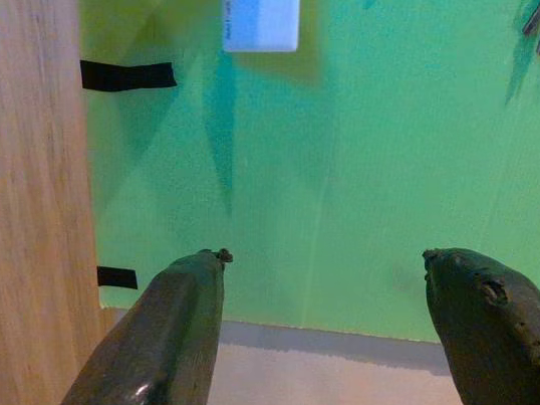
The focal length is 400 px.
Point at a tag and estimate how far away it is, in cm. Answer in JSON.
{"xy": [261, 11], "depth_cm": 21.6}
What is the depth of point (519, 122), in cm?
25.5
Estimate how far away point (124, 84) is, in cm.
25.4
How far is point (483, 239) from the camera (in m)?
0.286
